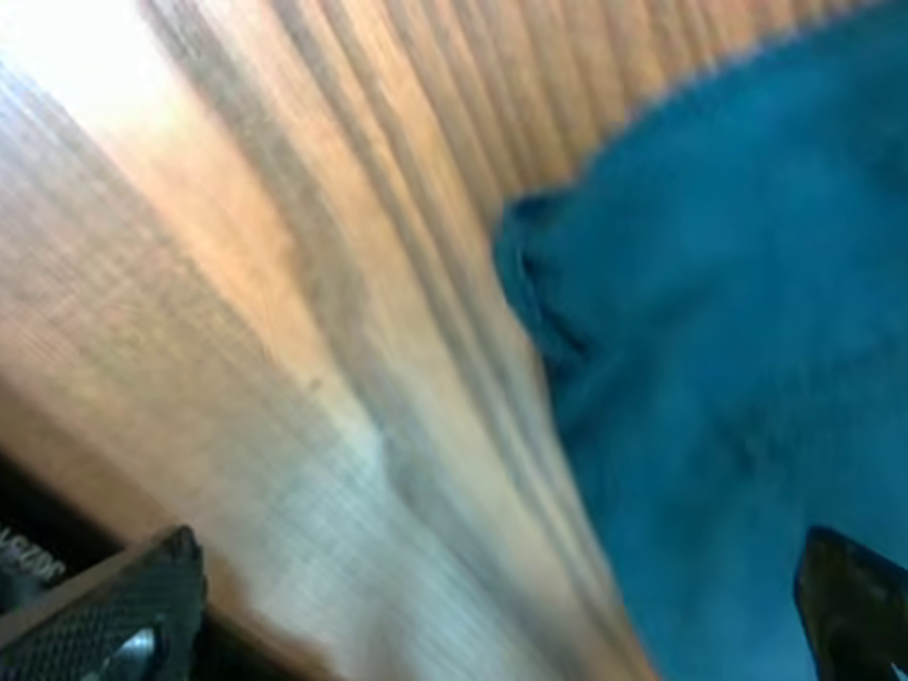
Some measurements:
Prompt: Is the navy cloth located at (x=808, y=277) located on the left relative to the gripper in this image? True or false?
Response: false

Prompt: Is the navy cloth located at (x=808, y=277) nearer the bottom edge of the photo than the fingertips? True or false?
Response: false

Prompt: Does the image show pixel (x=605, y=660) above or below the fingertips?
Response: below

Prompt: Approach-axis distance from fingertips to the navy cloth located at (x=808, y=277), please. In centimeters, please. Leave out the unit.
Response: 7.7

